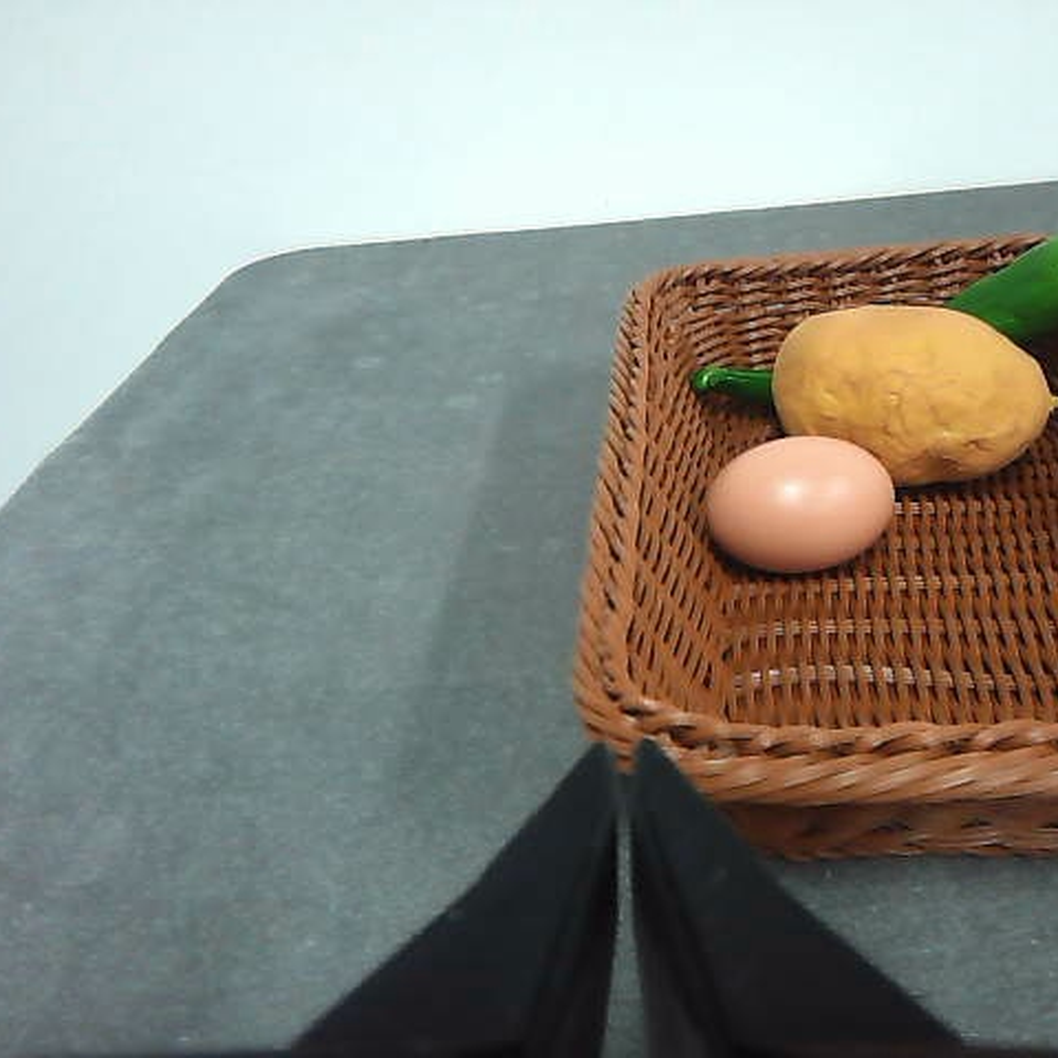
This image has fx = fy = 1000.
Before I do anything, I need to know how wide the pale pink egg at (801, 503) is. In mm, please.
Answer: 58 millimetres.
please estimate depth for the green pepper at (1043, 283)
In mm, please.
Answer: 368 millimetres.
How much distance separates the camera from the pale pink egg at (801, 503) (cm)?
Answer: 30 centimetres.
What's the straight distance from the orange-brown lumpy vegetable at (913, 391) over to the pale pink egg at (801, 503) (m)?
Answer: 0.06 metres.
